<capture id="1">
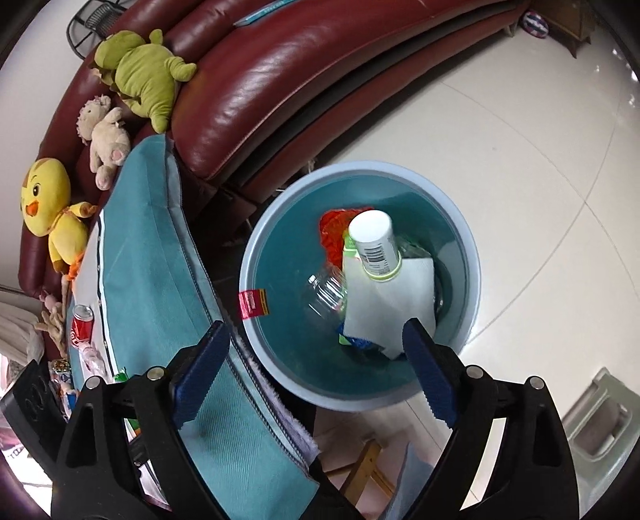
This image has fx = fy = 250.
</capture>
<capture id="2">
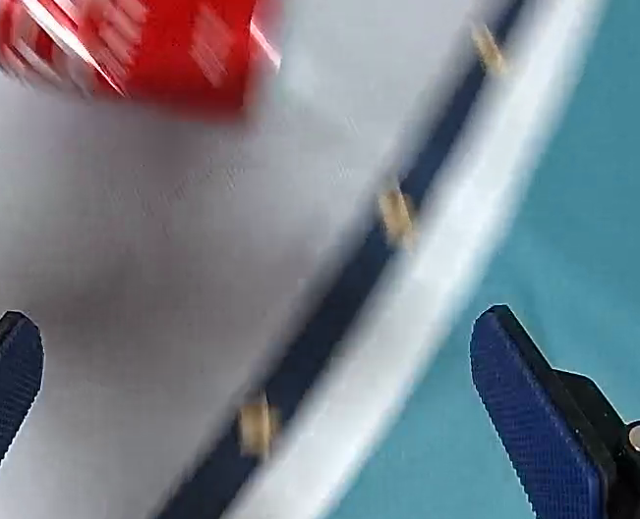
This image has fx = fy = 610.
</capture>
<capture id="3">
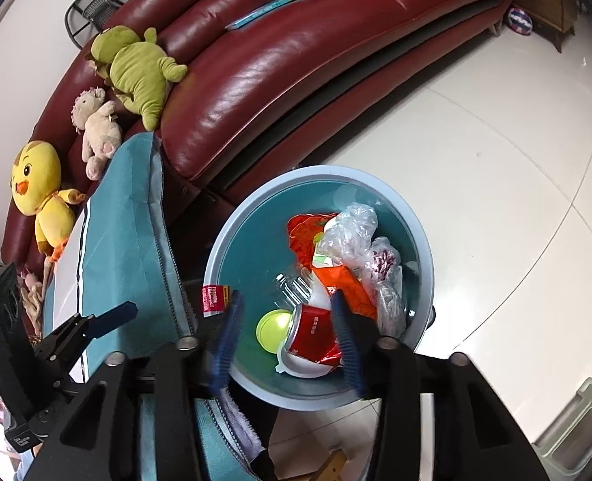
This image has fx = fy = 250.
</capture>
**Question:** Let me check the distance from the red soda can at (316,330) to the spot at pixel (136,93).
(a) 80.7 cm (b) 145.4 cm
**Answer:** a

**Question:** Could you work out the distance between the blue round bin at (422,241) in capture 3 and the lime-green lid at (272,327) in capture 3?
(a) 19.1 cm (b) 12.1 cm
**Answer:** a

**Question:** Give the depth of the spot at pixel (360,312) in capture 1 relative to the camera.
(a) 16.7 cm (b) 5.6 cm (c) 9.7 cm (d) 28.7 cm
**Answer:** d

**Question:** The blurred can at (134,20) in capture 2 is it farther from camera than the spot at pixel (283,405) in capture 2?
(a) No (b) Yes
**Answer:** a

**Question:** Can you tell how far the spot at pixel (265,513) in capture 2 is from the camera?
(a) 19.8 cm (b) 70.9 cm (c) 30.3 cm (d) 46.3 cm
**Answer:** a

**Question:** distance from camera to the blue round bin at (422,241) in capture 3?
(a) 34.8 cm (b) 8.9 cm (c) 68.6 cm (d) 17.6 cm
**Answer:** d

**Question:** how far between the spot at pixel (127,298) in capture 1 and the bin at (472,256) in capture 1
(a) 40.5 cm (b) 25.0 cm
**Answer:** a

